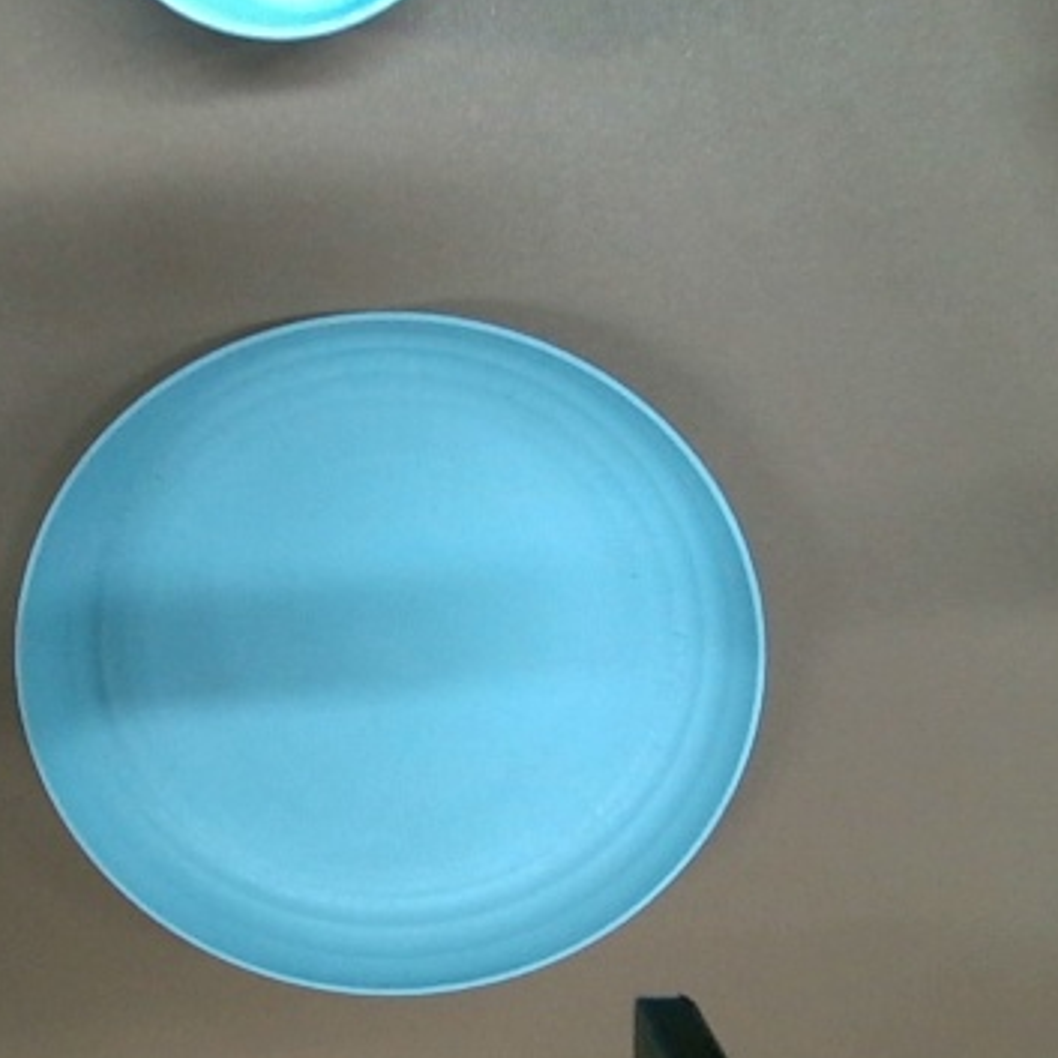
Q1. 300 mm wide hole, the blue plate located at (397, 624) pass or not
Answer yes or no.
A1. Yes

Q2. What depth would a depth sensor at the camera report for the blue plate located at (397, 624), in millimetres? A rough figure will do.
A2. 325 mm

